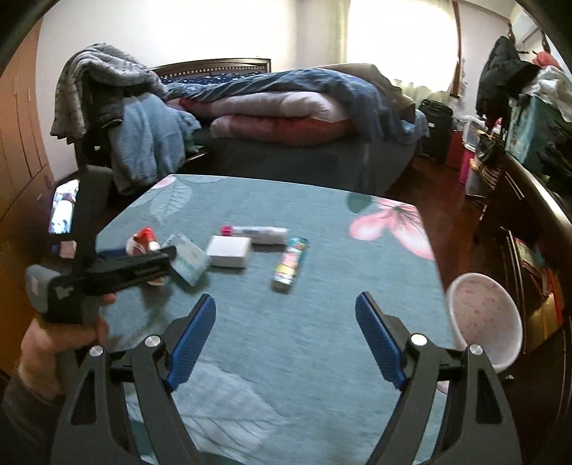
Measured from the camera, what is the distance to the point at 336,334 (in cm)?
19.2

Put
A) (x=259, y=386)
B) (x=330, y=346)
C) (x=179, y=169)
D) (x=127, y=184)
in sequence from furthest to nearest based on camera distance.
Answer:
(x=179, y=169) > (x=127, y=184) > (x=330, y=346) > (x=259, y=386)

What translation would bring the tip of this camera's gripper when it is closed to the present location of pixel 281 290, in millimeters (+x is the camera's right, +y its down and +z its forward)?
(-7, 22, 105)

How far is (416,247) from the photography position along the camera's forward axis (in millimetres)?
285

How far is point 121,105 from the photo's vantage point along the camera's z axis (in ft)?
1.54

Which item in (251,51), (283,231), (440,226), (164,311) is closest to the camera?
(164,311)

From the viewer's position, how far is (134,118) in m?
0.53

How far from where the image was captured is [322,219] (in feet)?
1.10

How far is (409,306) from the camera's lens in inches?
8.30

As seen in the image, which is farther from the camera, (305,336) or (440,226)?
(440,226)

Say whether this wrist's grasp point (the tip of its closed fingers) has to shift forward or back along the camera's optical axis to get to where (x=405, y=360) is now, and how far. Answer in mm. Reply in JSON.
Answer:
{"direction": "back", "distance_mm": 67}

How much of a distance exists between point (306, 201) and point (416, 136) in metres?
1.42

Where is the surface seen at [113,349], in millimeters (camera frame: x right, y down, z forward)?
(-189, 122, 159)

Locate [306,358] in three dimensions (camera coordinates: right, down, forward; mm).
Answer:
(17, 108, 174)

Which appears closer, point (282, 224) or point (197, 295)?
point (197, 295)

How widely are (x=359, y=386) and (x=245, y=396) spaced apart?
97 millimetres

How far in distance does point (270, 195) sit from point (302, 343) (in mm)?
274

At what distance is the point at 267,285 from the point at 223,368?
0.344 feet

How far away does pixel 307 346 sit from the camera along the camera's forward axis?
18.4cm

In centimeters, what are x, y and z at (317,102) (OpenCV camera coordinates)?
(8.0, -34.7, 48.7)

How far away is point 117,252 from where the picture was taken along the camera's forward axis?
216mm

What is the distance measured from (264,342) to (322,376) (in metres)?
0.06

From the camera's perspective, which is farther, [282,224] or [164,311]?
[282,224]

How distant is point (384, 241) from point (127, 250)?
0.35 meters

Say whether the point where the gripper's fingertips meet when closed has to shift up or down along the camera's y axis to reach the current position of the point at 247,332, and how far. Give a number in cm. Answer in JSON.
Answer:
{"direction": "down", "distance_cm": 5.4}

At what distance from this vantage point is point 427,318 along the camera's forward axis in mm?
196

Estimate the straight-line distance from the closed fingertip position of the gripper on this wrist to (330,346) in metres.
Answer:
0.09
